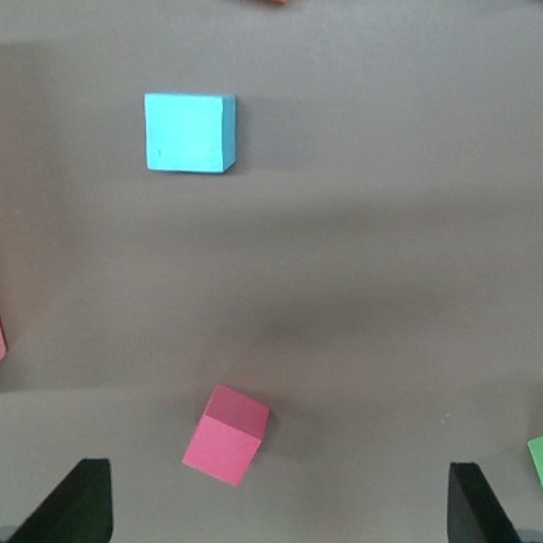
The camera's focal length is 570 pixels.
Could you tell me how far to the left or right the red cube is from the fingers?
Left: 0.08 m
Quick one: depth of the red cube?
0.53 m
